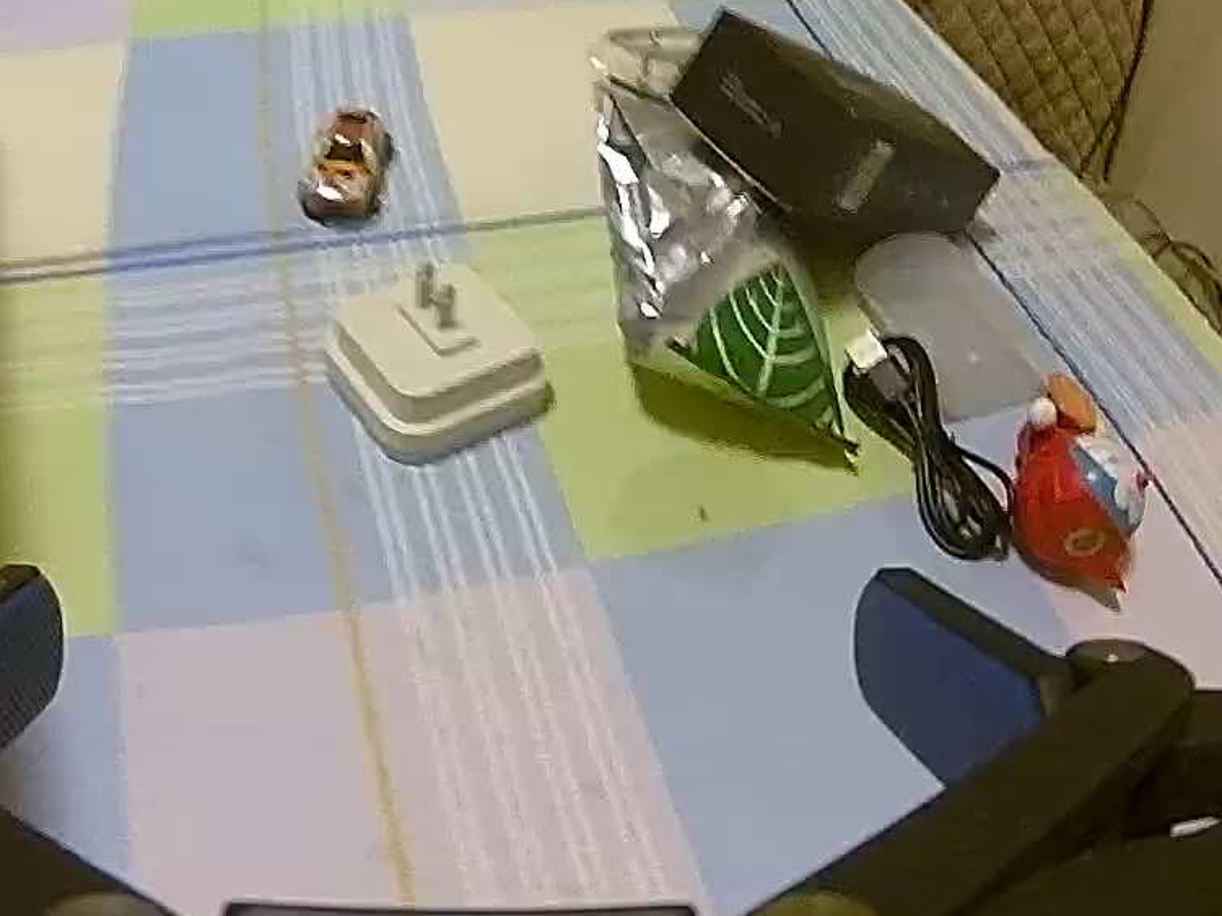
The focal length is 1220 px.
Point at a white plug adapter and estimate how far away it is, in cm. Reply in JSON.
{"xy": [436, 365], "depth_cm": 39.9}
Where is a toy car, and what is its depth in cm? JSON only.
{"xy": [347, 161], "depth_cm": 50.3}
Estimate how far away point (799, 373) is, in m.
0.41
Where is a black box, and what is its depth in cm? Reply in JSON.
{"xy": [835, 142], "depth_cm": 41.5}
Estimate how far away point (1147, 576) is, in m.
0.37
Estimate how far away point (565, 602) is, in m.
0.36
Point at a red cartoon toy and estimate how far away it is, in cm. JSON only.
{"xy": [1076, 500], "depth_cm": 34.6}
